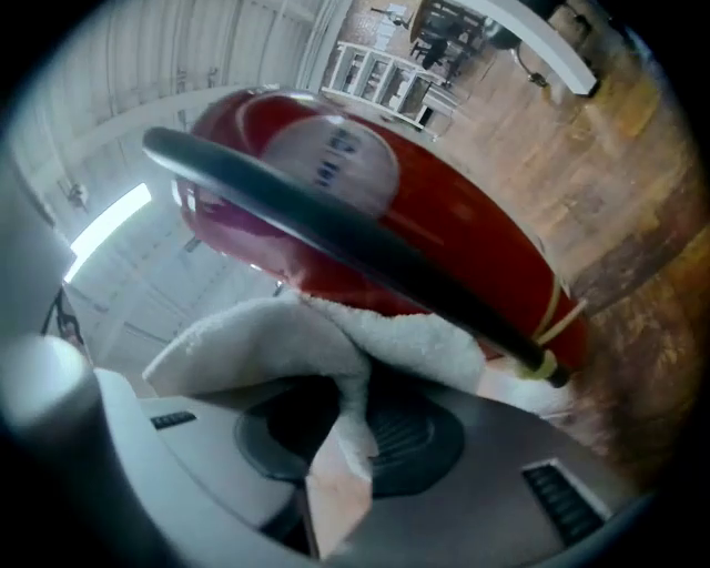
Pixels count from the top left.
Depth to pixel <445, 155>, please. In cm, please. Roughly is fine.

81

